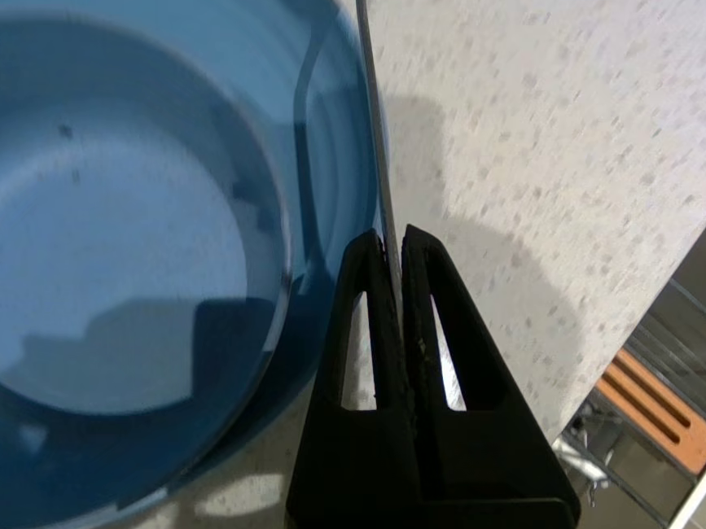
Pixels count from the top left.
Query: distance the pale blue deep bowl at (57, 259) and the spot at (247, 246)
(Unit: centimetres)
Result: It comes to 6.0 centimetres.
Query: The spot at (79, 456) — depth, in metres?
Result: It's about 0.150 metres away.
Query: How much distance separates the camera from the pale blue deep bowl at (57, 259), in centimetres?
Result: The pale blue deep bowl at (57, 259) sits about 16.6 centimetres away.
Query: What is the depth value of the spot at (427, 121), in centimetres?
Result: Roughly 18.9 centimetres from the viewpoint.
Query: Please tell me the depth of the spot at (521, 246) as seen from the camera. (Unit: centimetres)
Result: 18.1 centimetres, roughly.
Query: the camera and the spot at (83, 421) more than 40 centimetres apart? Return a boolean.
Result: False
